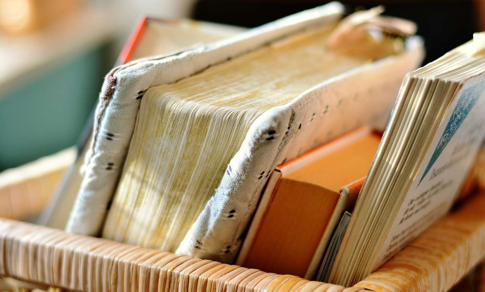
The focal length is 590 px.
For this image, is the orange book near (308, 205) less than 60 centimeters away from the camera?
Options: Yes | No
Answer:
Yes
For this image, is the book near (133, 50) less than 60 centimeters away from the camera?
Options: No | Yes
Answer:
Yes
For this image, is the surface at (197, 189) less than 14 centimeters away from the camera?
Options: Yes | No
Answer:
No
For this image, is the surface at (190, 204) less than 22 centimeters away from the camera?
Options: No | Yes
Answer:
No
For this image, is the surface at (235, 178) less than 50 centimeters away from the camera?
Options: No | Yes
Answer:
Yes
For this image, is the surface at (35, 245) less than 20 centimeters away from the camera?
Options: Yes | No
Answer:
No
